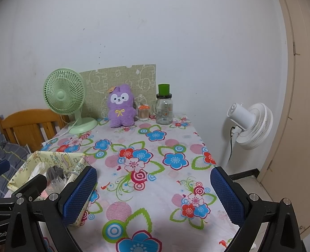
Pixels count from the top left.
**Could you work out the distance between the surface at (100,103) and the white standing fan near (250,125) in m?**
0.850 m

**Could you work out the distance between the surface at (158,113) and the surface at (131,186) in m?**
0.388 m

**Could you work out the distance between the surface at (156,195) and the surface at (48,129) in m?**
0.873 m

